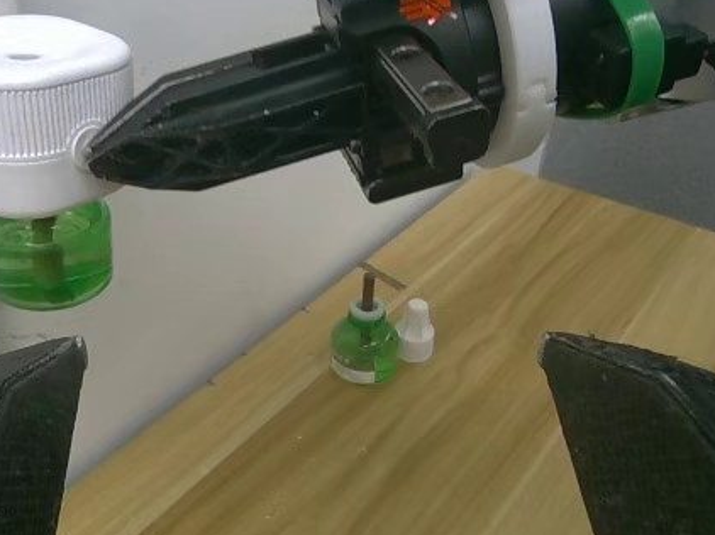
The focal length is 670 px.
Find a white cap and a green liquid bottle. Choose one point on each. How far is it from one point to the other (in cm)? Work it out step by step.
White cap: at (412, 334), depth: about 43.8 cm
Green liquid bottle: at (43, 254), depth: about 19.4 cm
Offset in the image plane: about 16.5 cm
Depth offset = 43.8 - 19.4 = 24.4 cm
Total distance = sqrt(offset in the image plane^2 + depth offset^2) = sqrt(16.5^2 + 24.4^2) = 29.5 cm
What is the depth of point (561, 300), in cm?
48.7
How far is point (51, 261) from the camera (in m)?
0.196
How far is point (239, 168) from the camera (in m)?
0.168
